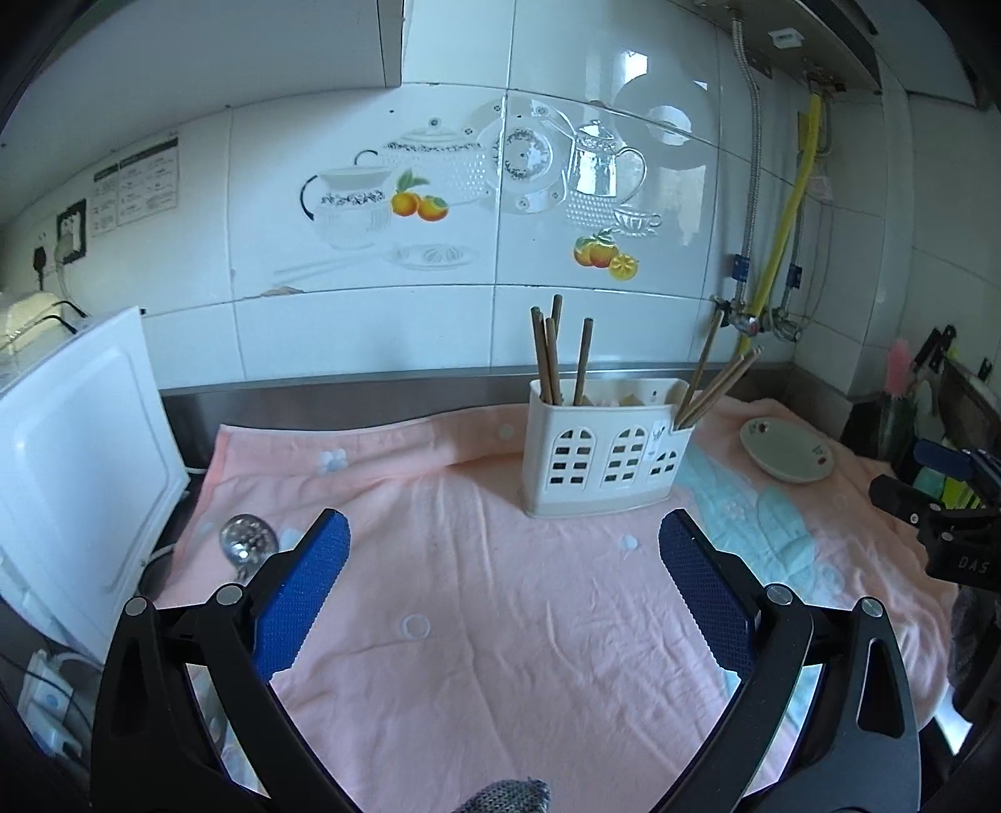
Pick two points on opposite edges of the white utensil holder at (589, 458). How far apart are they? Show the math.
Real size ~ 15.3 cm
Edges: (606, 379), (607, 512)
Size in the image = sqrt((607 - 606)**2 + (512 - 379)**2) = 133 px
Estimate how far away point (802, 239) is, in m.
0.53
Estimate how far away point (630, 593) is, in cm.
32.5
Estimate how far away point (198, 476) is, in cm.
40.5
